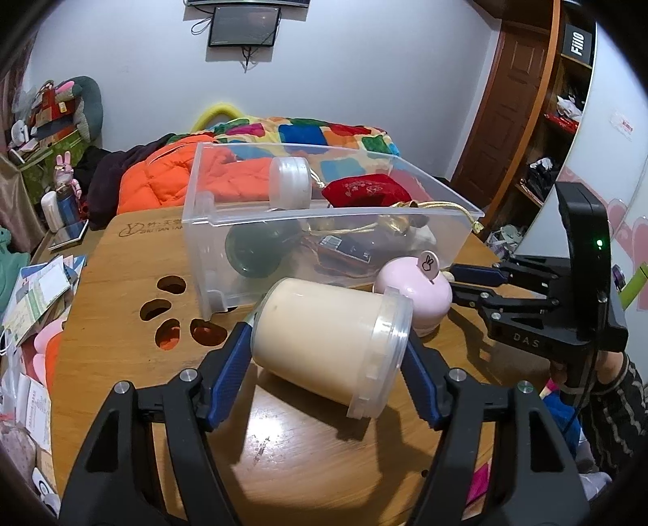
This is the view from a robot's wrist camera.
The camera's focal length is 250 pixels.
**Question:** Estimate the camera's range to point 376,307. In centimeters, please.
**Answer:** 10.3 centimeters.

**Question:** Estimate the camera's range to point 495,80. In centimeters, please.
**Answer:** 138.2 centimeters.

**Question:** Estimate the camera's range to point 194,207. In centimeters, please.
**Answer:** 11.4 centimeters.

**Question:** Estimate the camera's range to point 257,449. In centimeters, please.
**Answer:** 9.9 centimeters.

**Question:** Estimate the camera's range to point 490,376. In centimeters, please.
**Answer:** 15.3 centimeters.

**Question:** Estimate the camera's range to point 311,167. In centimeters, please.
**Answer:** 27.5 centimeters.

